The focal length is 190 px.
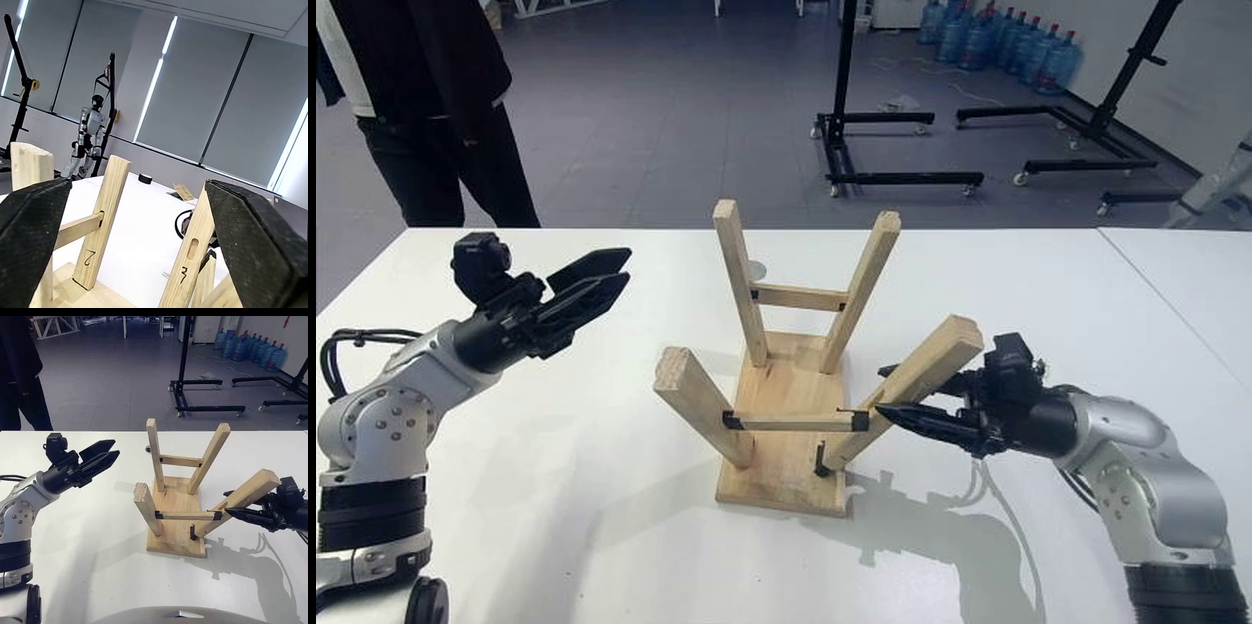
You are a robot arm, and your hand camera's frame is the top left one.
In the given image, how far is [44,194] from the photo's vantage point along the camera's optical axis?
72 mm

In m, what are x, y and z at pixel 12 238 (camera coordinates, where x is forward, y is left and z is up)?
(0.053, 0.041, -0.025)

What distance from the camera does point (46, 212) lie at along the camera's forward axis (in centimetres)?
7.2

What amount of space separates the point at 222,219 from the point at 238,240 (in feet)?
0.043

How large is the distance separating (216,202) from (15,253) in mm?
77

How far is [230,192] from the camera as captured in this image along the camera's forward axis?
0.255ft

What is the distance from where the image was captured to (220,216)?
82 mm

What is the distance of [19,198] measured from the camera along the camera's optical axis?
64 mm

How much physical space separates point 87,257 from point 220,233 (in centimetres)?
27.5

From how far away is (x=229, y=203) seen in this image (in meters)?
0.076

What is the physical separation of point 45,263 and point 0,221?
0.028 metres

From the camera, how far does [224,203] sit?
0.263ft

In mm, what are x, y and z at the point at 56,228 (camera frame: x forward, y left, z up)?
(79, 42, -32)

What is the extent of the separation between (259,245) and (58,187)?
0.262 ft

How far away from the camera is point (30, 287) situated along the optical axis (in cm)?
6.0

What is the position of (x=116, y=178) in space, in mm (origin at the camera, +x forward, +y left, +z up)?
(271, 53, -34)

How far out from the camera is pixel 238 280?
66mm
